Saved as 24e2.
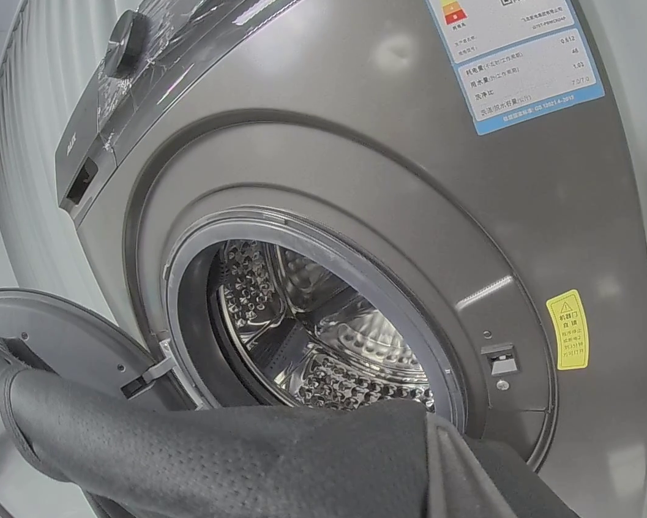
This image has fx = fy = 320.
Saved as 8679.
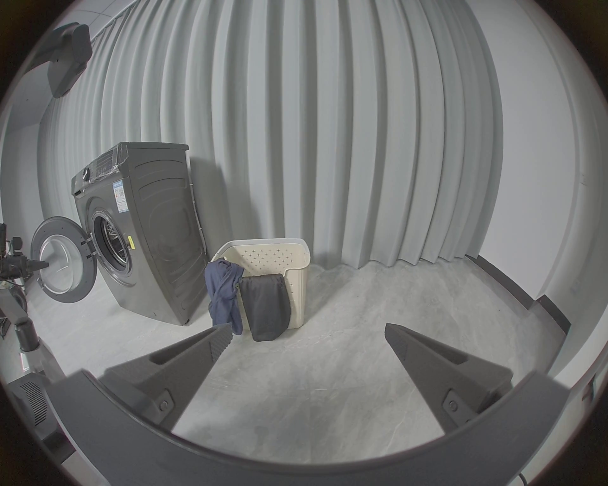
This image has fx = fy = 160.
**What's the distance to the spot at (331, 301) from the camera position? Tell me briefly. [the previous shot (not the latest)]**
Estimated at 0.619 m.

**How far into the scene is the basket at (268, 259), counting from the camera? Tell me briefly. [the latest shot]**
It's roughly 0.798 m from the lens.

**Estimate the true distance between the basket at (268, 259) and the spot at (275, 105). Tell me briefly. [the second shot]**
The distance is about 0.818 m.

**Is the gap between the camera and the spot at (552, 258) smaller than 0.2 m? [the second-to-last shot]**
yes

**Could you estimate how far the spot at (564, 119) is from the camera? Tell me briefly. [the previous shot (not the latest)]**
Roughly 0.111 m from the viewpoint.

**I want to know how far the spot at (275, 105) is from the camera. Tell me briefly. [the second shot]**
0.709 m from the camera.

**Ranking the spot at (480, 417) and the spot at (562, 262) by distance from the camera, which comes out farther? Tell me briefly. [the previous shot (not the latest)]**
The spot at (480, 417) lies farther out.

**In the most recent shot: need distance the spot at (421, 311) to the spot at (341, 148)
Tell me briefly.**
Roughly 0.991 m.

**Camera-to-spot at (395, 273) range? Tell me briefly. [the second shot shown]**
1.076 m from the camera.

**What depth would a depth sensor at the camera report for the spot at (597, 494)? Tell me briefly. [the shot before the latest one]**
It's 0.165 m away.

